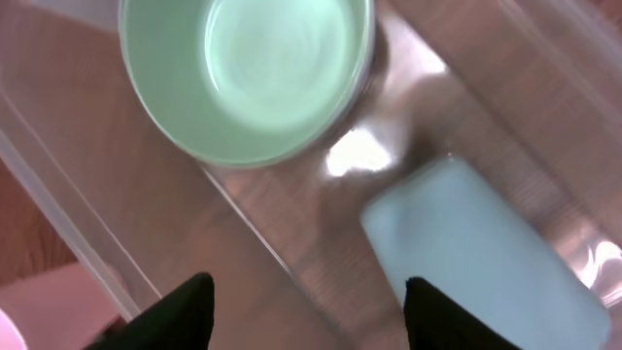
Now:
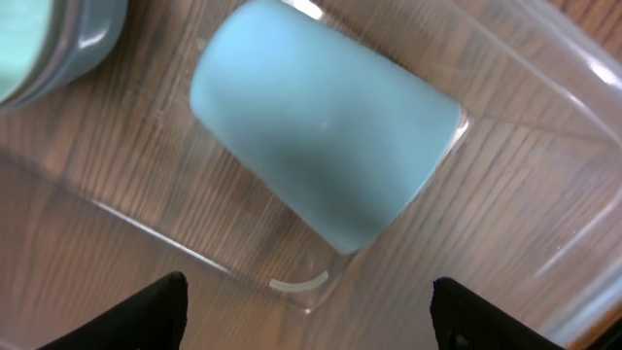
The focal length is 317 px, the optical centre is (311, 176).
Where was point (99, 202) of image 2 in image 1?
[256, 231]
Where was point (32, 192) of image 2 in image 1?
[209, 206]
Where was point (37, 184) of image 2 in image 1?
[215, 201]
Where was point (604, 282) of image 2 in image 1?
out of view
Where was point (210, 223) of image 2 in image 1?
[338, 282]
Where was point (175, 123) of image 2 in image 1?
[344, 193]
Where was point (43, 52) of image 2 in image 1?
[310, 143]
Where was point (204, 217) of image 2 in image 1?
[335, 275]
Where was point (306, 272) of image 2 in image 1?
out of view
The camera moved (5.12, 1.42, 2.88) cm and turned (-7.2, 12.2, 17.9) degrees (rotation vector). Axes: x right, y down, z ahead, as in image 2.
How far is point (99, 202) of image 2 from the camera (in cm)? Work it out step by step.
Match in image 1: (256, 231)
Lens distortion: small
With the camera's turn undone = (256, 231) rotated by (7.2, -12.2, -17.9) degrees = (200, 219)
Parallax in x = 200 − 99 = 101 px
Pixels from centre = 200 − 311 = -111 px
Depth = (focal length × move right − pixels from centre × move ahead) / parallax = (317 × 5.12 − (-111) × 2.88) / 101 = (1623.04 − (-319.68)) / 101 = 1942.72 / 101 = 19.2 cm
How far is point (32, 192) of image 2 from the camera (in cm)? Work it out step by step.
Match in image 1: (209, 206)
Lens distortion: small
With the camera's turn undone = (209, 206) rotated by (7.2, -12.2, -17.9) degrees = (140, 211)
Parallax in x = 140 − 32 = 108 px
Pixels from centre = 140 − 311 = -171 px
Depth = (focal length × move right − pixels from centre × move ahead) / parallax = (317 × 5.12 − (-171) × 2.88) / 108 = (1623.04 − (-492.48)) / 108 = 2115.52 / 108 = 19.6 cm
